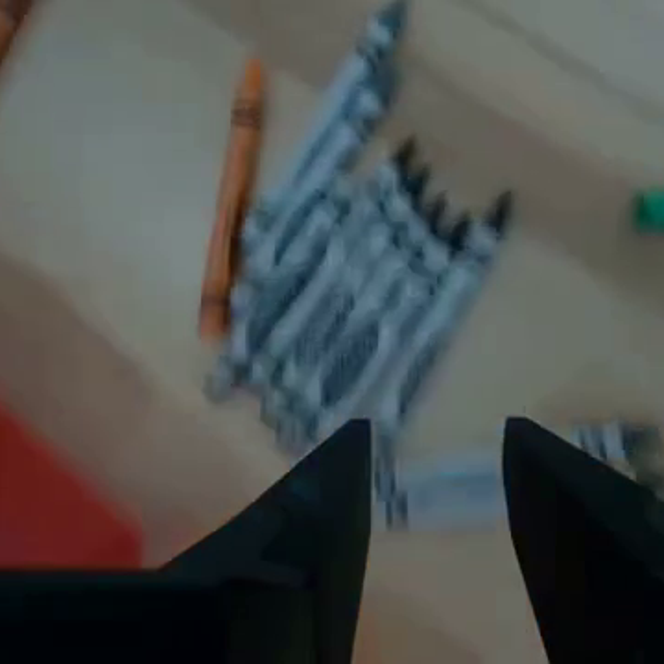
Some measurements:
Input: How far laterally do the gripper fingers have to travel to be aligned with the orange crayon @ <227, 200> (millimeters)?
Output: left 62
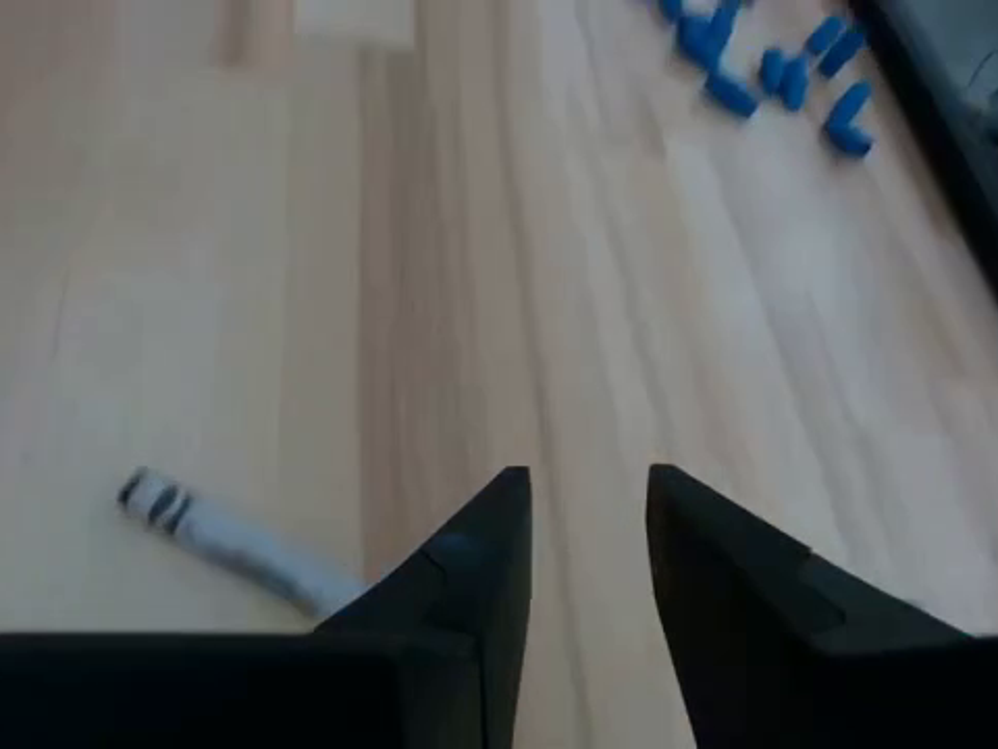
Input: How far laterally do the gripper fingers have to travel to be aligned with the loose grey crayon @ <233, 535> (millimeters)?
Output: left 73
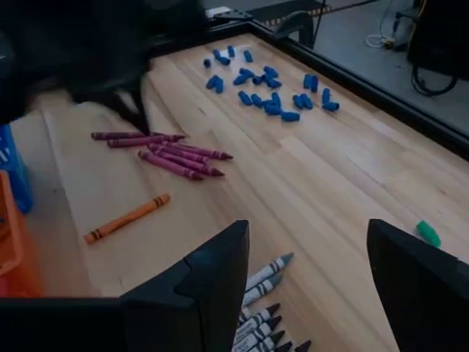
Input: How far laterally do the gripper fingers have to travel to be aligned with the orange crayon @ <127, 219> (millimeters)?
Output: left 156
